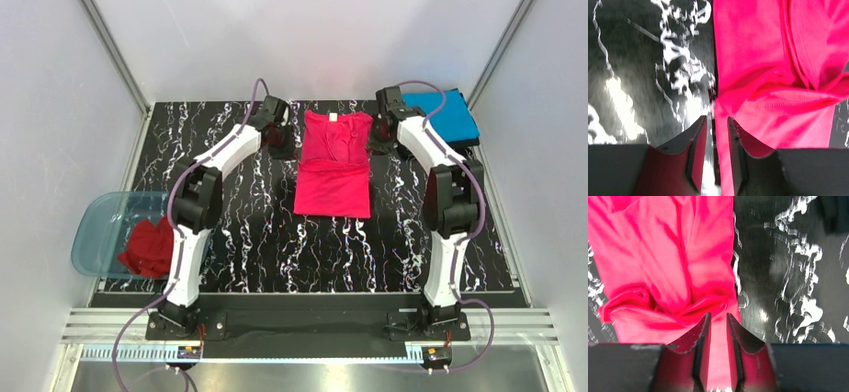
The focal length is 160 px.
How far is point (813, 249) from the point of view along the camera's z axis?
0.188 meters

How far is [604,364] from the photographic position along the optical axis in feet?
0.104

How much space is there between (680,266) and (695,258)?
0.074 feet

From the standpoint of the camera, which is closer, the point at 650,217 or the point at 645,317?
the point at 650,217

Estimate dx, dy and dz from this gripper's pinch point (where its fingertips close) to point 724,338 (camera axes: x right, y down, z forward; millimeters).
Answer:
(8, 45, 96)

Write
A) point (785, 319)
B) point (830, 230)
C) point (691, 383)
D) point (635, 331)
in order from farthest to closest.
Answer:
point (635, 331), point (785, 319), point (830, 230), point (691, 383)

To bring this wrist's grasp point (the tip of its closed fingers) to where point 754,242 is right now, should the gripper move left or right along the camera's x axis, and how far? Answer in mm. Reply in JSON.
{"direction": "right", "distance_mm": 45}

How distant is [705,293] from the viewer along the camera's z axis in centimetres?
22.5

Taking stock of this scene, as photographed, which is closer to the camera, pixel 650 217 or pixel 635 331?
pixel 650 217

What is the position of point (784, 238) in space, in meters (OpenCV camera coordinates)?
(0.077, -0.068, 0.190)

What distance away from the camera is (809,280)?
0.658 feet

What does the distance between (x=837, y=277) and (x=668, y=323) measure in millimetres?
229

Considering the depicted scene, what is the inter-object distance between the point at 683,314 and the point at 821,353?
20.4 cm

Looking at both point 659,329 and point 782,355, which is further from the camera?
point 659,329

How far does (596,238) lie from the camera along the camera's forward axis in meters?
0.231

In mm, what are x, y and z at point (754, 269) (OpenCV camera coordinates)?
(45, -34, 210)

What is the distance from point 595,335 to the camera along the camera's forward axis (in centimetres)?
31.7

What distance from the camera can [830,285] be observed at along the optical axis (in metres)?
0.197

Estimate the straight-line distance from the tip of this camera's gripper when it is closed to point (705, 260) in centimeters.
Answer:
9.0

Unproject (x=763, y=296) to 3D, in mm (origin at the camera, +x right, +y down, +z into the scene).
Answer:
(59, 2, 220)

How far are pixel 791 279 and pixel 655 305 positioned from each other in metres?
0.190

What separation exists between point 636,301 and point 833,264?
264mm

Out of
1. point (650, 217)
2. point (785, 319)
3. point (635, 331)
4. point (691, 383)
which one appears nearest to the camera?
point (691, 383)

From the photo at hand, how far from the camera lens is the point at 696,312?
0.224 meters

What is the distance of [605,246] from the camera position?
0.748ft

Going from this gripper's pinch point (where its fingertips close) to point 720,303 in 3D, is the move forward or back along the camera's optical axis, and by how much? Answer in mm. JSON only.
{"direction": "forward", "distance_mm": 67}

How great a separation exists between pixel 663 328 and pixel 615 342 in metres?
0.151
